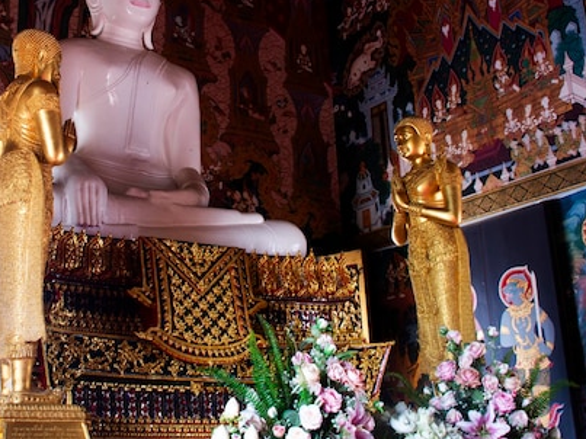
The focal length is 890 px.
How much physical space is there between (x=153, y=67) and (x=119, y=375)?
2.28 m

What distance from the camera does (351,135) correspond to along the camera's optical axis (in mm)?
8857

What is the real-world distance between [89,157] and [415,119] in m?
1.85

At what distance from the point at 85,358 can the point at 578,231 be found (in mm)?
4076

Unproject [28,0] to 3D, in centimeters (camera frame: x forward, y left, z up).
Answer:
(734, 220, 182)

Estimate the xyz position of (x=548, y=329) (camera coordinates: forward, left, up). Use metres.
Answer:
(6.47, -1.83, -0.78)

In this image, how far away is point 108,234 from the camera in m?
4.26

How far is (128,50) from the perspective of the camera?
17.7 feet

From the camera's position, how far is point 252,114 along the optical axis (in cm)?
852

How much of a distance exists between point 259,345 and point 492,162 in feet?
12.0

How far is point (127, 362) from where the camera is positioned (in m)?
3.81

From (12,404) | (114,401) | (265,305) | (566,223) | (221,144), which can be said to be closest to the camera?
(12,404)

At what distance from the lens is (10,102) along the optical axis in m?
3.53

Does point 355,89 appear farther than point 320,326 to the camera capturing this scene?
Yes

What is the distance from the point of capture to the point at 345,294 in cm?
469

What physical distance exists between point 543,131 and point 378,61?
226cm

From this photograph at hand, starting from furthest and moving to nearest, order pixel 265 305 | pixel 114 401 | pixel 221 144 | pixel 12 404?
pixel 221 144 > pixel 265 305 > pixel 114 401 > pixel 12 404

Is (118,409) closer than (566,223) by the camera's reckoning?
Yes

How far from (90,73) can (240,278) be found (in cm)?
164

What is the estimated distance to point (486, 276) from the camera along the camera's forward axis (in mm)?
6994

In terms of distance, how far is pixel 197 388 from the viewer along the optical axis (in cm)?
394

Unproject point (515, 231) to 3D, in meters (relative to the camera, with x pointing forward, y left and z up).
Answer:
(6.82, -1.68, -0.09)

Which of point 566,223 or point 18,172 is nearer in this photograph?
point 18,172
